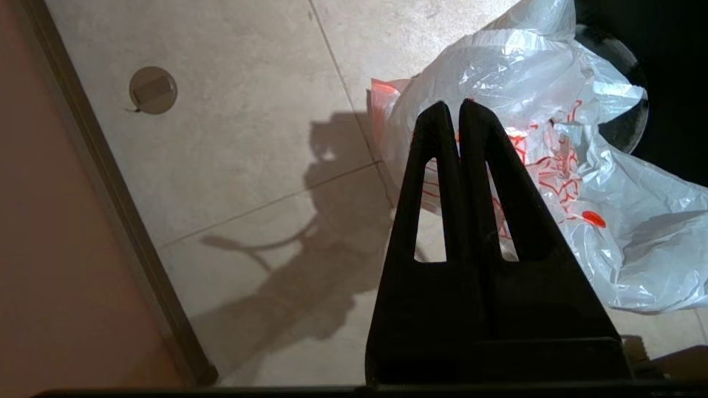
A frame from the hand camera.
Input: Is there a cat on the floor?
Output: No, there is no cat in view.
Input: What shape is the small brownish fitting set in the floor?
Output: It is round.
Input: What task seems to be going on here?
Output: The gripper seems to be reaching for or handling a plastic bag.
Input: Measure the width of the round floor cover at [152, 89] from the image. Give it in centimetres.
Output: 6.0 centimeters
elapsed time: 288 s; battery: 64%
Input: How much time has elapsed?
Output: 288 s
